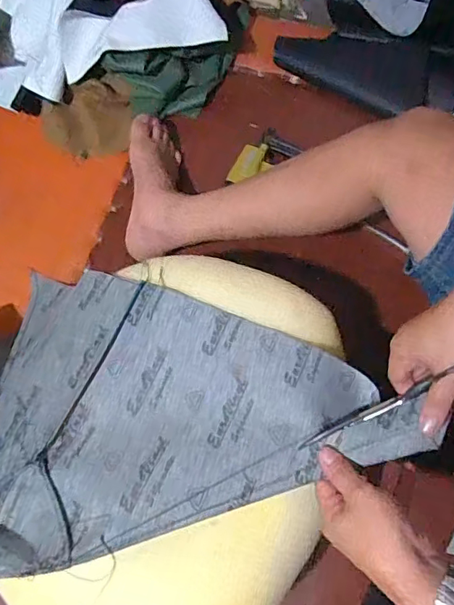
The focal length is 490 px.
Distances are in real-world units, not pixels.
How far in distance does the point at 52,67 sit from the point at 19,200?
0.23 meters

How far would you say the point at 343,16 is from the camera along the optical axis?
0.82m

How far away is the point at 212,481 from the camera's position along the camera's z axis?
19.55 inches

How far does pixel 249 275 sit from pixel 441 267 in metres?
0.22

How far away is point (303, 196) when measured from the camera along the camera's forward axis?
2.037ft

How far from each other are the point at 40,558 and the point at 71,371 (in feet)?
0.59

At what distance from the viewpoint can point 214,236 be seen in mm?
715

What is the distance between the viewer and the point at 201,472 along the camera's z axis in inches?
19.73

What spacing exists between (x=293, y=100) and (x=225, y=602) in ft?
2.38

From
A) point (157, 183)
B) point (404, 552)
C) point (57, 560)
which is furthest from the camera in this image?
point (157, 183)

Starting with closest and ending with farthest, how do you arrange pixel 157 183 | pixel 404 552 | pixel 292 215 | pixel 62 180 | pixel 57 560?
pixel 404 552 < pixel 57 560 < pixel 292 215 < pixel 157 183 < pixel 62 180

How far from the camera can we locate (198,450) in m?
0.51

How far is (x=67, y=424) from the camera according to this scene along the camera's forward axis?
54.4 cm

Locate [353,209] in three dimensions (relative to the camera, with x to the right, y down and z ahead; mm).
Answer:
(164, -121, 609)

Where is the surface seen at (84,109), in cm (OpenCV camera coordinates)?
(-23.9, -33.0, 83.2)

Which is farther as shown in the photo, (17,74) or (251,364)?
(17,74)

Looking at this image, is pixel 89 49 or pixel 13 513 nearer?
pixel 13 513

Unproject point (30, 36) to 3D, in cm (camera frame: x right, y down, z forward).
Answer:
(-32.3, -44.2, 80.9)

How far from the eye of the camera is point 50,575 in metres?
0.47

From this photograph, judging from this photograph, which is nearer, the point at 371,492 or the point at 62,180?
the point at 371,492

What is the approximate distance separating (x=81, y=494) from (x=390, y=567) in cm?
29.1

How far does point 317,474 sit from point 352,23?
754 millimetres

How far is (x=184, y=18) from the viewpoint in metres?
0.75
